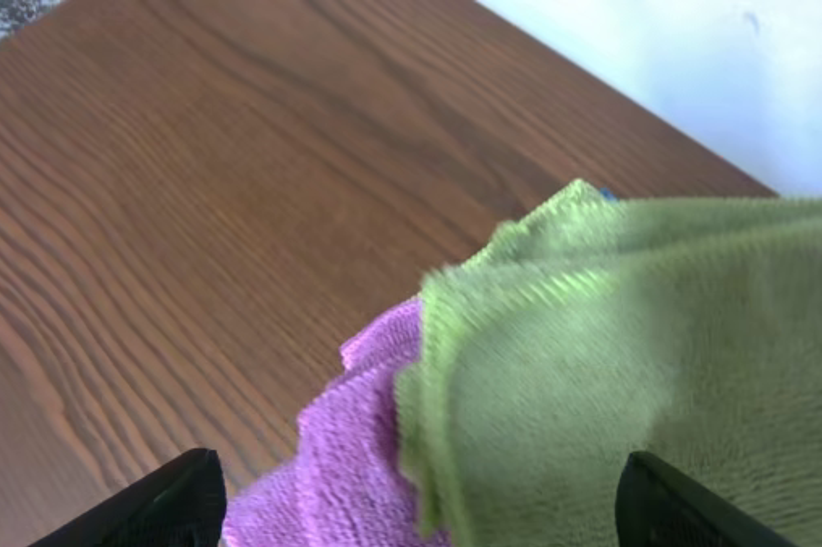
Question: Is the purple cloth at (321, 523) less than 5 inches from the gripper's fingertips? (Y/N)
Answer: Y

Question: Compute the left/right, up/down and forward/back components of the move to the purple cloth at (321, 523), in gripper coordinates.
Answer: 1.0 inches left, 2.0 inches down, 1.2 inches forward

